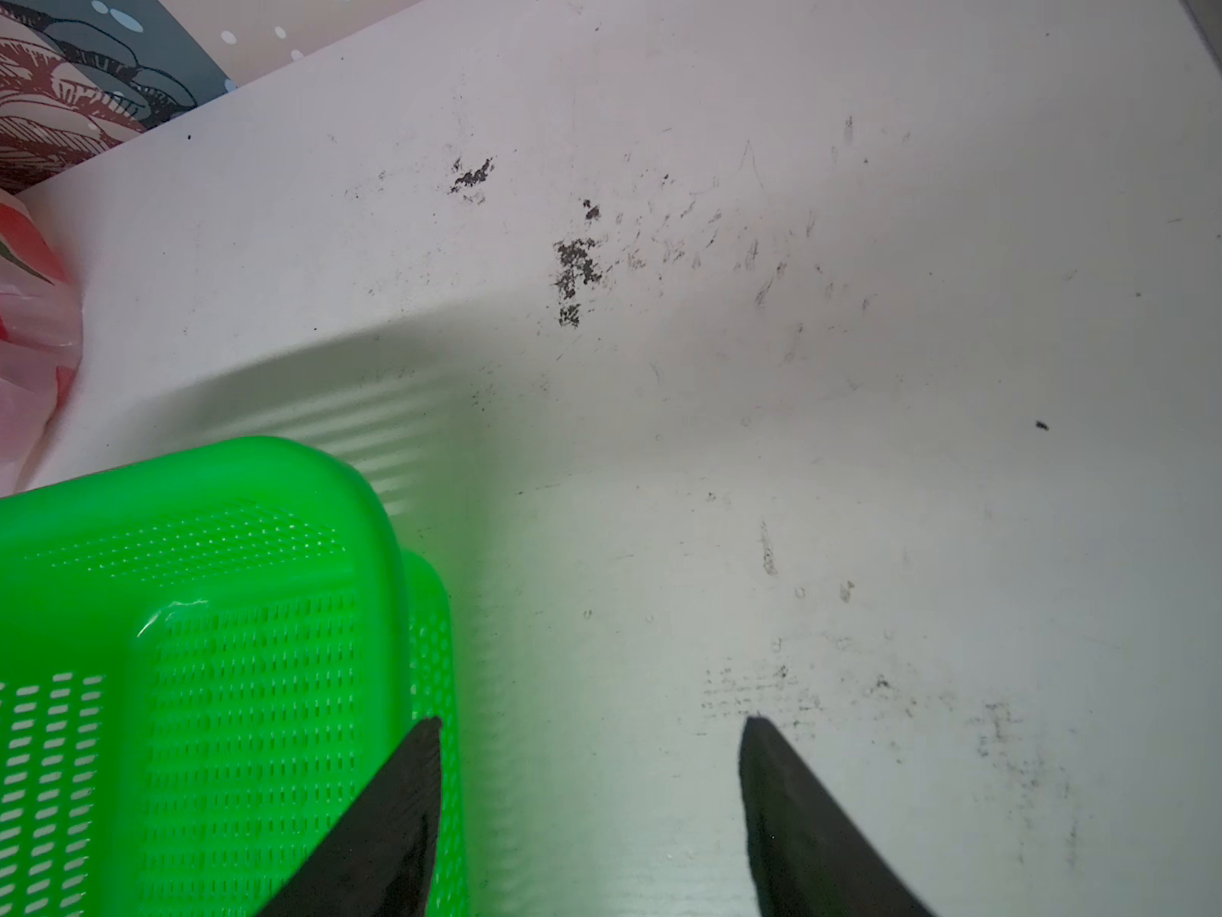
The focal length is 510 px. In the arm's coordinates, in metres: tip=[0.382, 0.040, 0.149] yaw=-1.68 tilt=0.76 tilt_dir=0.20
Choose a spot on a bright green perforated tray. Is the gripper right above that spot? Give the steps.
Bright green perforated tray: pixel (156, 644)
Going straight down, the gripper lands at: (682, 661)
Error right in the image: about -0.294 m
Error up in the image: about -0.001 m
Image right, in the arm's axes = (cos(yaw), sin(yaw)) = (cos(-1.68), sin(-1.68)) = (-0.109, -0.994)
Image up, in the arm's axes = (-sin(yaw), cos(yaw)) = (0.994, -0.109)
Move = error right * image right + error up * image up = -0.294 * (-0.109, -0.994) + (-0.001) * (0.994, -0.109) = (0.031, 0.292) m
Target = tip + move = (0.382, 0.040) + (0.031, 0.292) = (0.413, 0.332) m
Length of the move = sqrt(0.031^2 + 0.292^2) = 0.294 m
Lined up (within 0.02 m)? 0.294 >= 0.02, so no
